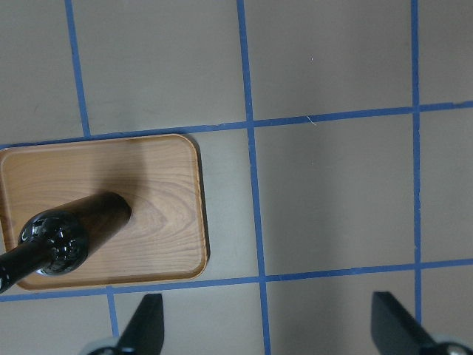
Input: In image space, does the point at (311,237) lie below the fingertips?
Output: no
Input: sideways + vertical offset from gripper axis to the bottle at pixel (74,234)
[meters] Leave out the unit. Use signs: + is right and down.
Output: [-0.188, 0.024]
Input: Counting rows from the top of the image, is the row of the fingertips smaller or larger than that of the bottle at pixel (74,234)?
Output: larger
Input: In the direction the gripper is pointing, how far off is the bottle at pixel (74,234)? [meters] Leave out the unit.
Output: 0.199
